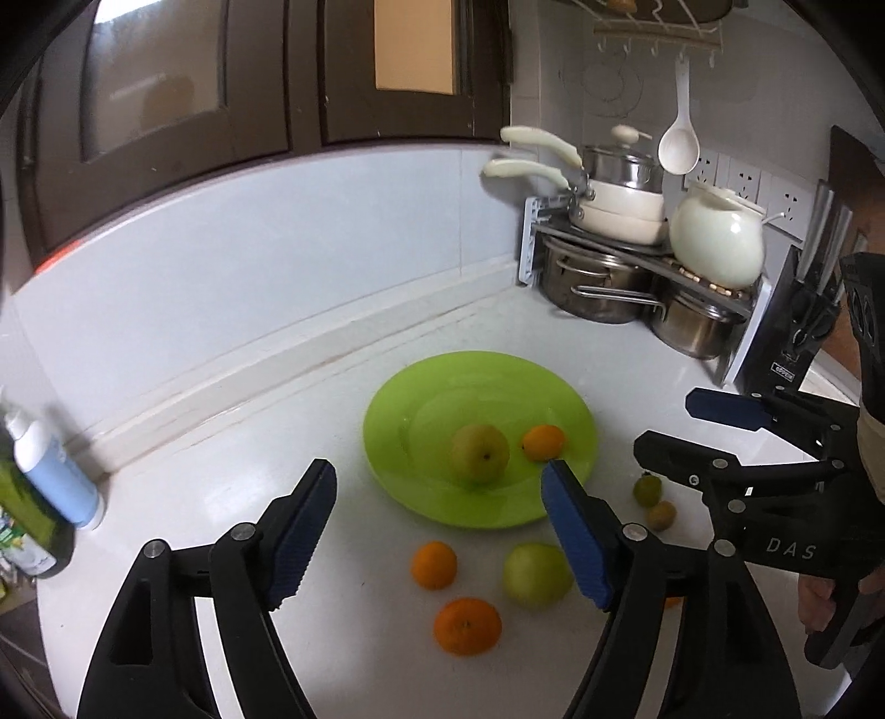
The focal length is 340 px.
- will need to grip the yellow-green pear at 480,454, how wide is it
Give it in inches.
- 1.9 inches
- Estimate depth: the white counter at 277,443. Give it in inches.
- 12.5 inches
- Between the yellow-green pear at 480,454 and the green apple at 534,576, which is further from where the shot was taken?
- the yellow-green pear
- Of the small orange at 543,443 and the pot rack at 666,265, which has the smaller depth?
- the small orange
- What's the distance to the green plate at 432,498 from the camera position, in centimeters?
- 25.5 centimeters
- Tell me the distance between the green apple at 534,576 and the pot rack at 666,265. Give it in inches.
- 17.2 inches
